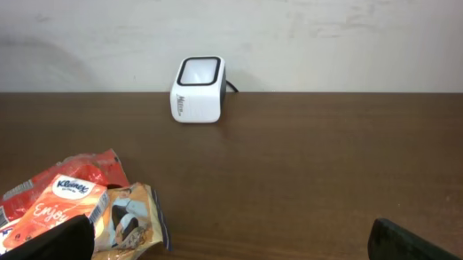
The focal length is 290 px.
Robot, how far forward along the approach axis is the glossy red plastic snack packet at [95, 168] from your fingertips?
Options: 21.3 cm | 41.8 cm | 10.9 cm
21.3 cm
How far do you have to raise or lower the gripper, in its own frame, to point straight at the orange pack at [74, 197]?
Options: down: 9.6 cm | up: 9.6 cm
down: 9.6 cm
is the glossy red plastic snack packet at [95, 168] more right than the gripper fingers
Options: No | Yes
No
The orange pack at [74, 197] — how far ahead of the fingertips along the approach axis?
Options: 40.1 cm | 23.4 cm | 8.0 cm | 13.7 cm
13.7 cm
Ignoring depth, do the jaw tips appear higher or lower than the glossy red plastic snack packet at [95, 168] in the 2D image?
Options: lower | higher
lower
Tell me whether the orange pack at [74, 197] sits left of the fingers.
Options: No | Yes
Yes
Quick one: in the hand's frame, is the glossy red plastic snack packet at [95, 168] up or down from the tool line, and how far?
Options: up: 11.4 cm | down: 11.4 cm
down: 11.4 cm
